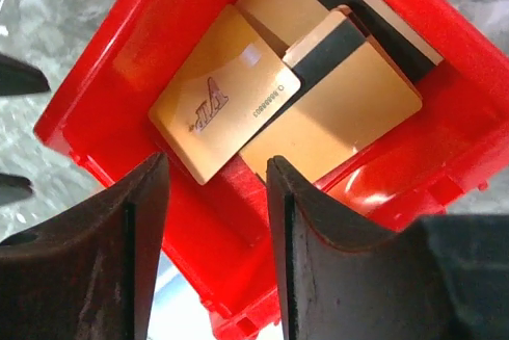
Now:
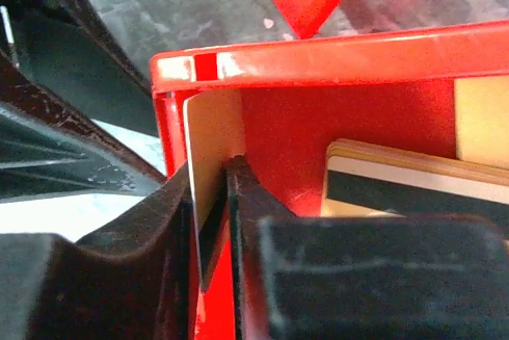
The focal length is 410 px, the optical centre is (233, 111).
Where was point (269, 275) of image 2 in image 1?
on the gripper
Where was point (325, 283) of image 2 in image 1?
on the gripper
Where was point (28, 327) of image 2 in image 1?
on the gripper
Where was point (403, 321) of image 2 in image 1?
on the gripper
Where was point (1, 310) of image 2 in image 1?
on the gripper
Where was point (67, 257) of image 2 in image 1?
on the gripper
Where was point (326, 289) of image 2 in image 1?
on the gripper
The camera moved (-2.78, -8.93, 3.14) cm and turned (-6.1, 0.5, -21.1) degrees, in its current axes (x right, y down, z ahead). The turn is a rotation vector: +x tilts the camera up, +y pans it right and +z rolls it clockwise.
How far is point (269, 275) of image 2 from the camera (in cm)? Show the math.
Same point in image 1: it moves with the camera, so can't triangulate
Depth ≈ 3.4 cm
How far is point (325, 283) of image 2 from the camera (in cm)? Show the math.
Same point in image 1: it moves with the camera, so can't triangulate
Depth ≈ 3.1 cm
